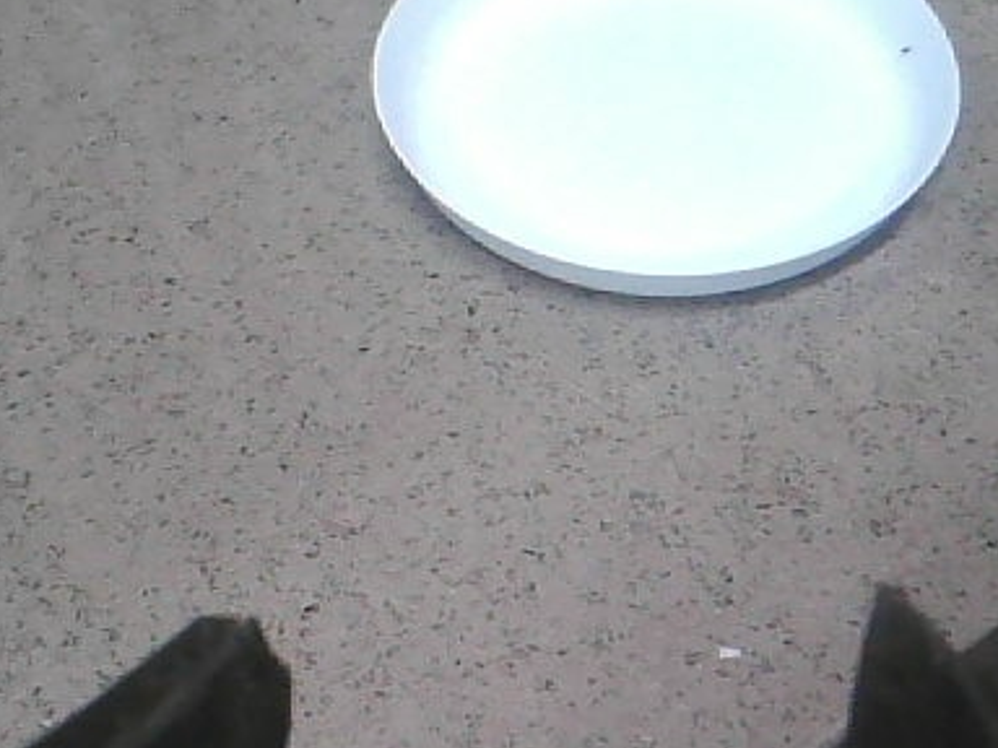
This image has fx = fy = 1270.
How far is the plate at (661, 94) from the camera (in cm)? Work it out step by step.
Physical size ≈ 18.1 cm
Edges: (375, 96), (957, 96)
Size in pixels = 957 - 375 = 582 px
Distance from the camera = focal length × physical size / size in pixels = 1270 × 18.1 / 582 = 39.5 cm
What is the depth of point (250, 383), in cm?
35.4
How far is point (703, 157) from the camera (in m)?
0.402
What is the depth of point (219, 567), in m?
0.320
